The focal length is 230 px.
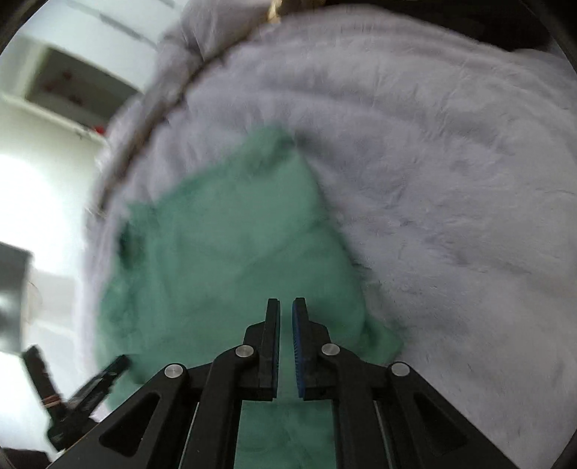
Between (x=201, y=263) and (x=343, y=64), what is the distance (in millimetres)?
233

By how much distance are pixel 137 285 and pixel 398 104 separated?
0.355m

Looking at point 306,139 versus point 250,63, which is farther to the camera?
point 250,63

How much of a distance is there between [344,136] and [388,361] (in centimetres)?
14.8

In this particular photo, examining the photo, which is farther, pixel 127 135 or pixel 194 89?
pixel 127 135

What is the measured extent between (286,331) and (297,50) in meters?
0.311

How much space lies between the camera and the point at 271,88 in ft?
0.722

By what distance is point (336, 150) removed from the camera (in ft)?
0.509

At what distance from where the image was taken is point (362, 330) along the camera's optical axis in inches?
4.46

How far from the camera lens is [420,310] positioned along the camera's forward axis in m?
0.102

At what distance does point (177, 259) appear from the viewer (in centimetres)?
20.8

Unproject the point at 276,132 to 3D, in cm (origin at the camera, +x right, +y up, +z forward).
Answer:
(-1.0, 8.2, 17.3)

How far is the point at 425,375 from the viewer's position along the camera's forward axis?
0.089 metres

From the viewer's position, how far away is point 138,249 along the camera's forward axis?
279 millimetres

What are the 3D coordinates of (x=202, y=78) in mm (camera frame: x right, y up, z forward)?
(-179, 335, 379)

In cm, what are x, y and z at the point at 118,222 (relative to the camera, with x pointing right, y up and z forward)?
(-35.8, 3.0, 38.9)

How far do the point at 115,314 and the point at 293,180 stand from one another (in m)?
0.336

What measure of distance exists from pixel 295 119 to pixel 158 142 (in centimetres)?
32.6

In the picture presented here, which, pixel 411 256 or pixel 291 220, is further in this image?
pixel 291 220

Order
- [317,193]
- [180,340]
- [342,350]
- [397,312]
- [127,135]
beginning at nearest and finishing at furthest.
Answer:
1. [342,350]
2. [397,312]
3. [317,193]
4. [180,340]
5. [127,135]

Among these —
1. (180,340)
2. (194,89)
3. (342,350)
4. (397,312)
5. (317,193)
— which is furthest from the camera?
(194,89)

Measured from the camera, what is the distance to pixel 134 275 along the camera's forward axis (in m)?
0.270

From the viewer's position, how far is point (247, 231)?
0.540 ft
